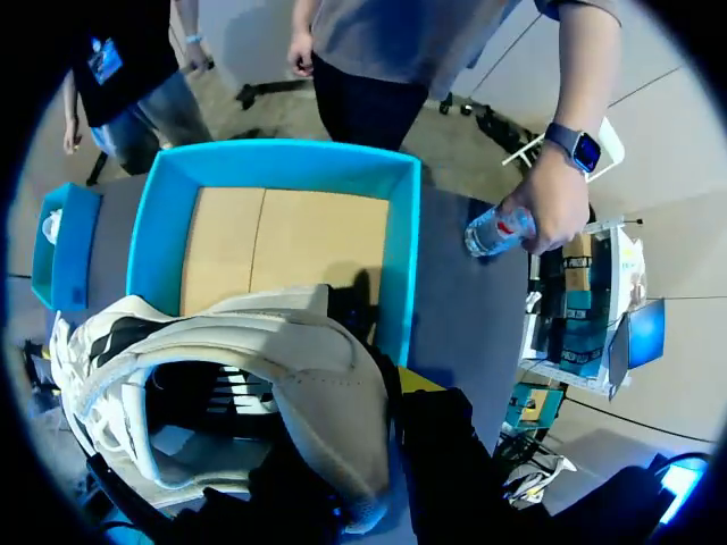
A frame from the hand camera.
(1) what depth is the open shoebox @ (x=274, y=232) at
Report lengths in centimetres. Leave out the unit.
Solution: 35.2
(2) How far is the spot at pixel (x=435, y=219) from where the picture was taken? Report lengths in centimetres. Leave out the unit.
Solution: 41.4
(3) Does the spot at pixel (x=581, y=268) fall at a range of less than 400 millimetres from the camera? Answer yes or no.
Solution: no
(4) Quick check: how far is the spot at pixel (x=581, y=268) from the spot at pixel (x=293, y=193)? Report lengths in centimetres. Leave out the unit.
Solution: 122.7
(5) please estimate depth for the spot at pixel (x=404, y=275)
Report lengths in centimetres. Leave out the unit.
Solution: 26.2
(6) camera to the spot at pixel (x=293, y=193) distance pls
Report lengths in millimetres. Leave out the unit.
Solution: 359
